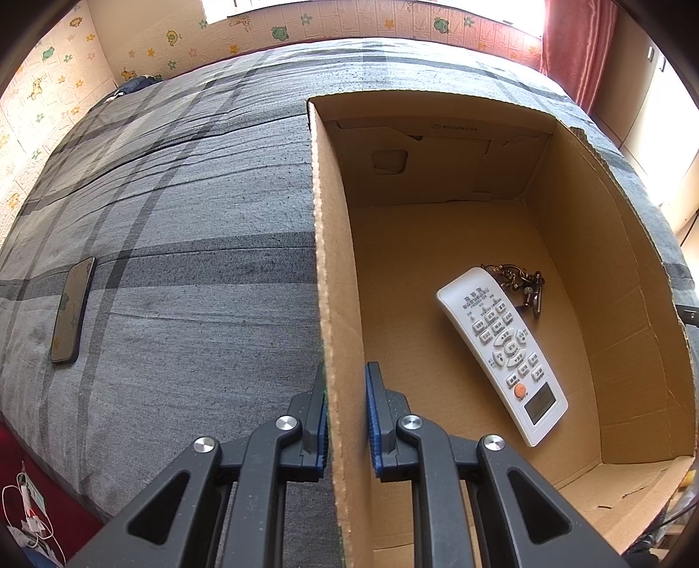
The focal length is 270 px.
The white remote near (503,353) is at a depth of sixteen centimetres.
A string stretched from the white remote near (503,353) to the box near (336,306) would measure thirteen centimetres.
The box near (336,306) is at a depth of nine centimetres.
Between pixel (469,323) and pixel (471,91), the greater distance from the camera belongs to pixel (471,91).
From the lens, pixel (290,140) is about thirty-one centimetres away.
